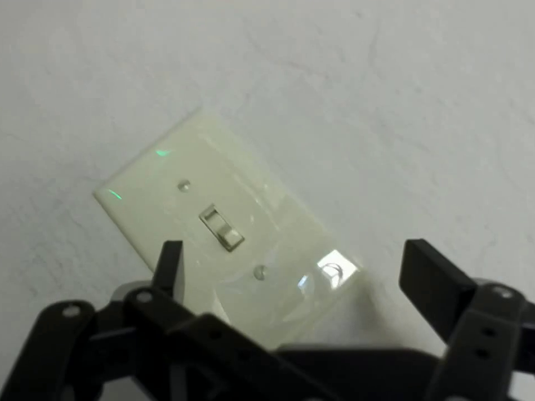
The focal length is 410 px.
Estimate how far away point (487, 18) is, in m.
0.229
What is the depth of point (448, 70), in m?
0.222
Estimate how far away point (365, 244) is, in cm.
19.7
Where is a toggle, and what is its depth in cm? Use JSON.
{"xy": [224, 229], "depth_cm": 20.5}
